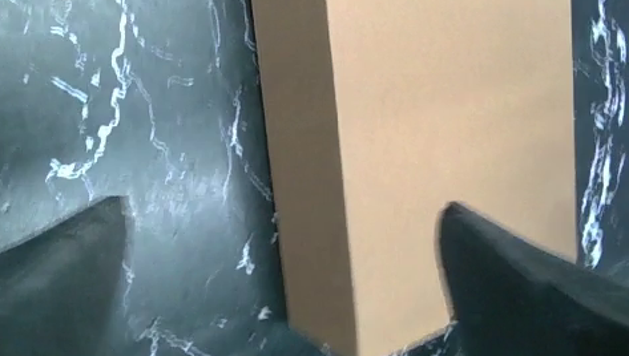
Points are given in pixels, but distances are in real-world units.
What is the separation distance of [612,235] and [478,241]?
46.8 cm

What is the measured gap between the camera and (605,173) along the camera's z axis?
507 mm

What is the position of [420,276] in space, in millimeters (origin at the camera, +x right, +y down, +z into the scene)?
(55, 51, 303)

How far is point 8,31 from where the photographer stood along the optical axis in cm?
23.1

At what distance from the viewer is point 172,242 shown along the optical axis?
11.34 inches

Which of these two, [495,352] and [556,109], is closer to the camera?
[495,352]

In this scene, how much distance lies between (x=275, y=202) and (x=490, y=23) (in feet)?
0.49

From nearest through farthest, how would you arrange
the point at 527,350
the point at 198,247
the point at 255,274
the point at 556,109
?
1. the point at 527,350
2. the point at 198,247
3. the point at 255,274
4. the point at 556,109

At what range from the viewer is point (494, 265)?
0.367 feet

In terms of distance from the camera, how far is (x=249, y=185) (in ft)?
1.01

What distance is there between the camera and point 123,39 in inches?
10.18

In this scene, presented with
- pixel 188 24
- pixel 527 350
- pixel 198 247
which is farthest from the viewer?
pixel 198 247

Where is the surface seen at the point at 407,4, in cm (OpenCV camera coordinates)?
(4.4, -8.2, 27.0)

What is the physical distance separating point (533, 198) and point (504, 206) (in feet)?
0.09

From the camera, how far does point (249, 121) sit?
0.30 meters

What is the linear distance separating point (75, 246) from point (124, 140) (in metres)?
0.16

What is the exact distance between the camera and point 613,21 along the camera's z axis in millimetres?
483

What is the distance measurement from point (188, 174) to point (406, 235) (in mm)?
113

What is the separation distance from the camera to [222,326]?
0.31 meters

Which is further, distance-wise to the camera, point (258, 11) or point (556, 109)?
point (556, 109)

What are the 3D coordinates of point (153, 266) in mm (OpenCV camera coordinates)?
(-80, 44, 284)

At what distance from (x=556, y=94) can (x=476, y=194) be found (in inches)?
3.41

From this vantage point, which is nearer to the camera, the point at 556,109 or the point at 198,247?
the point at 198,247
